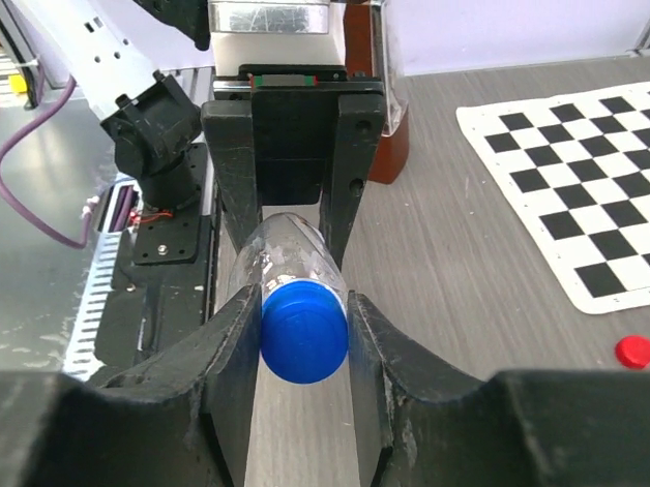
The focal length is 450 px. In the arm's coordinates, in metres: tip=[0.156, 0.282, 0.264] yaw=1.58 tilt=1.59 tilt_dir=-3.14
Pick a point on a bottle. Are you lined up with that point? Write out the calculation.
Bottle: pixel (283, 259)
Going straight down, the gripper lands at: (302, 300)
Offset right in the picture ≈ -0.009 m
Offset up in the picture ≈ 0.029 m
Picture right, in the arm's axes = (cos(yaw), sin(yaw)) = (cos(1.58), sin(1.58)) = (-0.009, 1.000)
Picture up, in the arm's axes = (-sin(yaw), cos(yaw)) = (-1.000, -0.009)
Move = offset right * picture right + offset up * picture up = -0.009 * (-0.009, 1.000) + 0.029 * (-1.000, -0.009) = (-0.029, -0.009) m
Goal = tip + move = (0.156, 0.282) + (-0.029, -0.009) = (0.127, 0.273) m
Length of the move = sqrt((-0.029)^2 + (-0.009)^2) = 0.030 m
Lined up (within 0.02 m)? 0.030 >= 0.02, so no
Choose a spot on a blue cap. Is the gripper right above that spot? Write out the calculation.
Blue cap: pixel (304, 338)
Going straight down, the gripper lands at: (302, 300)
Offset right in the picture ≈ 0.001 m
Offset up in the picture ≈ -0.012 m
Picture right, in the arm's axes = (cos(yaw), sin(yaw)) = (cos(1.58), sin(1.58)) = (-0.009, 1.000)
Picture up, in the arm's axes = (-sin(yaw), cos(yaw)) = (-1.000, -0.009)
Move = offset right * picture right + offset up * picture up = 0.001 * (-0.009, 1.000) + (-0.012) * (-1.000, -0.009) = (0.012, 0.001) m
Goal = tip + move = (0.156, 0.282) + (0.012, 0.001) = (0.168, 0.283) m
Length of the move = sqrt(0.012^2 + 0.001^2) = 0.012 m
Lined up (within 0.02 m)? 0.012 < 0.02, so yes
